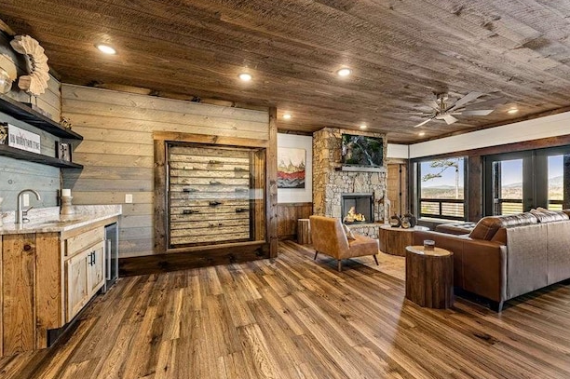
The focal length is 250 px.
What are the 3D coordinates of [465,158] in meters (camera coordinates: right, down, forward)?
(4.80, -0.82, 6.68)

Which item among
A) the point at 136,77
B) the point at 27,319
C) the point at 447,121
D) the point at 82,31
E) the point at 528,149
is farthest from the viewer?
the point at 528,149

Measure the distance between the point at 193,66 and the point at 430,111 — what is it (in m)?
4.39

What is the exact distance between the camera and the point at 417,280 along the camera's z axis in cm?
274

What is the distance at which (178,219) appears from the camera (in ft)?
14.1

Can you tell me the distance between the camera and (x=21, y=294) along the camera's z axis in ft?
6.64

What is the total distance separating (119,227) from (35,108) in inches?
71.7

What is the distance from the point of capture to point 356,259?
459 cm

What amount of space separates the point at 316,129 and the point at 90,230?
5.16 meters

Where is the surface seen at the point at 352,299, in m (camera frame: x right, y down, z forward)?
(0.78, 1.26, 2.92)

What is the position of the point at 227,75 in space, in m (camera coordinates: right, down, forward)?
(-0.76, -1.52, 3.40)

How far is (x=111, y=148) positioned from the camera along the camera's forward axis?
146 inches

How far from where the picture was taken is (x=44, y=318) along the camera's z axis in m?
2.07

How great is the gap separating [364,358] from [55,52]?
424 centimetres

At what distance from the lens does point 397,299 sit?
2.89 meters

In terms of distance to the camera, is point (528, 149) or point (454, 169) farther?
point (454, 169)

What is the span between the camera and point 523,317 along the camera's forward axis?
8.01 ft

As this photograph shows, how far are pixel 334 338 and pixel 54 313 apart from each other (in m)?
2.27

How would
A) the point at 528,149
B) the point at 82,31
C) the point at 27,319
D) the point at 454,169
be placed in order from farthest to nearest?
the point at 454,169, the point at 528,149, the point at 82,31, the point at 27,319

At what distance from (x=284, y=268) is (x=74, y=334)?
2.59 meters

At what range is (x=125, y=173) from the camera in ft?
12.4

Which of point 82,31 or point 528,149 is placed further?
point 528,149
